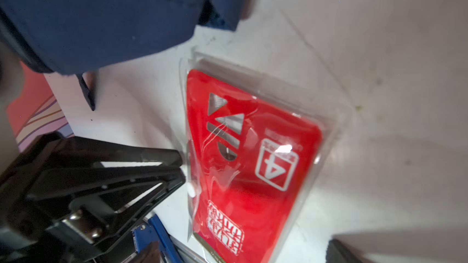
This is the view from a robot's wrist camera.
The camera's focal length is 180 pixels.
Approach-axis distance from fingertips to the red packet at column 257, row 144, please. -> 2.5 centimetres.
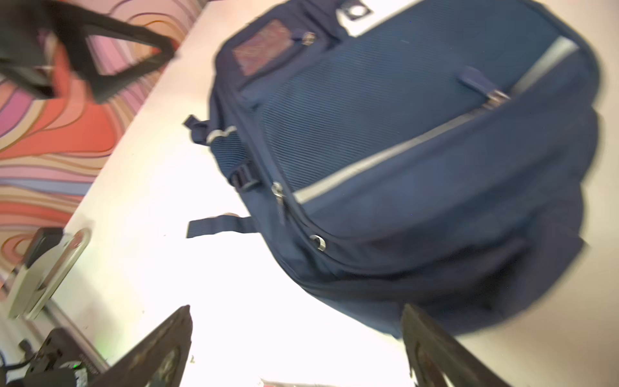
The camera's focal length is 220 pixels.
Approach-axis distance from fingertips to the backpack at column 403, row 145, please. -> 10.9 centimetres.
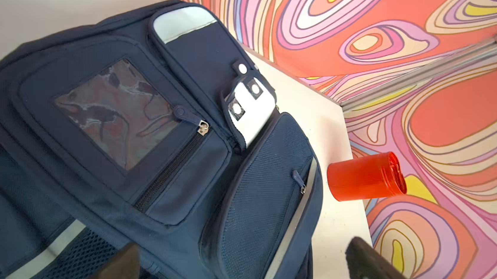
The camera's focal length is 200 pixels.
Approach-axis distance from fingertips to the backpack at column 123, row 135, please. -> 10.0 centimetres.
